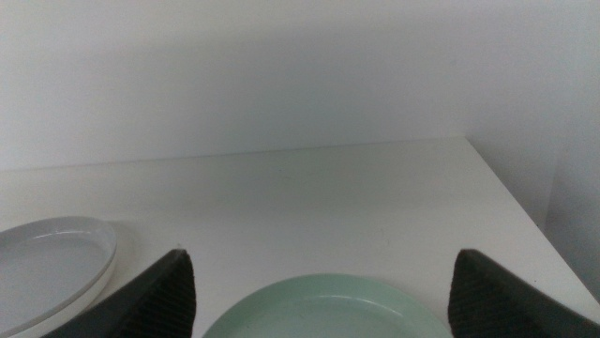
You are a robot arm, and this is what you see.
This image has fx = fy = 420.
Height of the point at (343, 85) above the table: 96 mm
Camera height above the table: 262 mm
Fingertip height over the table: 180 mm
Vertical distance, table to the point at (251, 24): 189 mm
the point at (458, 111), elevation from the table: 43 mm
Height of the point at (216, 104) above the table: 83 mm
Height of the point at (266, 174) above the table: 0 mm
